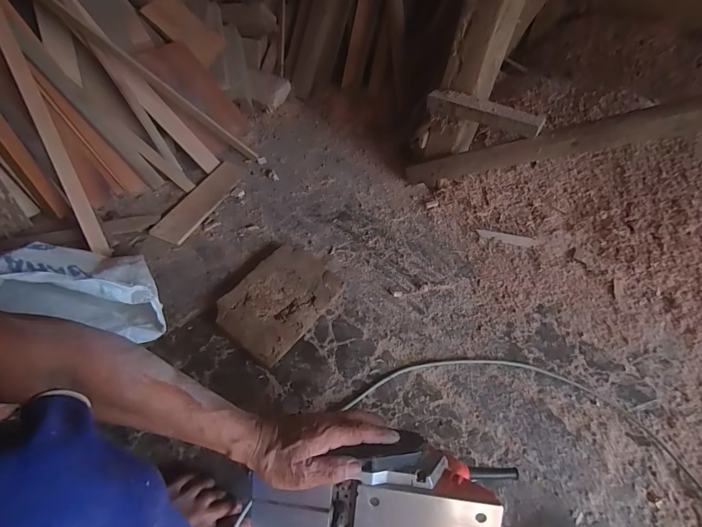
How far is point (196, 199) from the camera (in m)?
0.854
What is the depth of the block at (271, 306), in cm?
68.3
